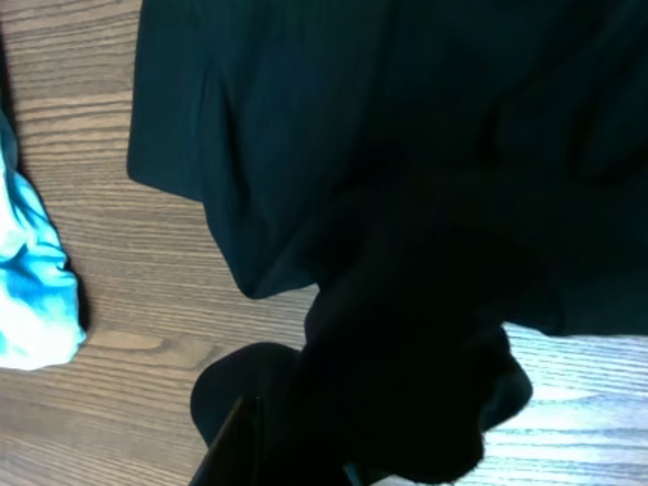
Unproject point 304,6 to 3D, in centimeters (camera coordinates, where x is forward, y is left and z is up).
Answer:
(22.1, 0.9, 10.6)

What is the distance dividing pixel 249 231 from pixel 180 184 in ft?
0.181

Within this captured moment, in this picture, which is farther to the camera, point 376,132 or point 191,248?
point 191,248

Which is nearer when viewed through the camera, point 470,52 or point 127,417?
point 470,52

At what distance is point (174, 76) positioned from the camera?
0.826 ft

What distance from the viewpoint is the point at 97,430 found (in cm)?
38.1

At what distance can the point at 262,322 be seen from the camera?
29.8 centimetres

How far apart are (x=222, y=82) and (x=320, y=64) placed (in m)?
0.051

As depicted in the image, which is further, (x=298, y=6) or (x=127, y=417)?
(x=127, y=417)

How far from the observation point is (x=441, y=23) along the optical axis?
0.685ft

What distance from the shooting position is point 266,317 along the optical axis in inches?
11.66

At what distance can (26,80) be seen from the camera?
29.0 cm

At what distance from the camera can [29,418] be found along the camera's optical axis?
40.4cm

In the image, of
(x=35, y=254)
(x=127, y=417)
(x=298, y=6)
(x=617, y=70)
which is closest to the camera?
(x=617, y=70)

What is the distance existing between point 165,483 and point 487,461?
24.6 centimetres

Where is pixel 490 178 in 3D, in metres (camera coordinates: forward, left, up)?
(0.221, -0.071, 0.028)

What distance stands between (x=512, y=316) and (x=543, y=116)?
0.089 meters

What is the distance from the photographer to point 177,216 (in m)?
0.290

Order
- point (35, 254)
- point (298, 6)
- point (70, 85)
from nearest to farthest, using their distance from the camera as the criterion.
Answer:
point (298, 6), point (70, 85), point (35, 254)

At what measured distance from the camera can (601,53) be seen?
200mm

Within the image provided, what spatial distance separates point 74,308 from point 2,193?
8.7cm

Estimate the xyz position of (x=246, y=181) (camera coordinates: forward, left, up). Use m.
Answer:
(0.250, 0.040, 0.031)

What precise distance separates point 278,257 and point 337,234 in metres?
0.036
